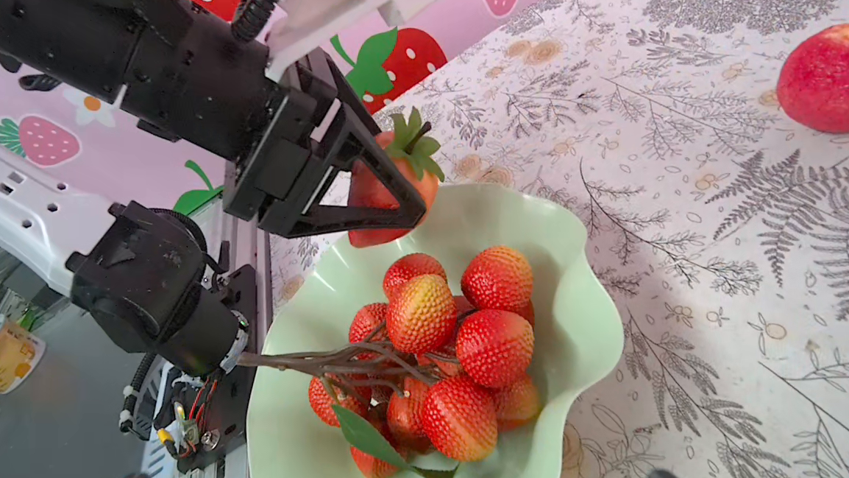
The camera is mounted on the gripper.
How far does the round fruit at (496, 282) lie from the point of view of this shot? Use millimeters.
approximately 273 mm
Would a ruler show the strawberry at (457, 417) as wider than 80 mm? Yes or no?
no
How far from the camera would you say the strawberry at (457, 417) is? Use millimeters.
approximately 240 mm
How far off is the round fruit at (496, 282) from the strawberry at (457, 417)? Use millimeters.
approximately 71 mm
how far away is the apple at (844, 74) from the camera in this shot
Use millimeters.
approximately 271 mm
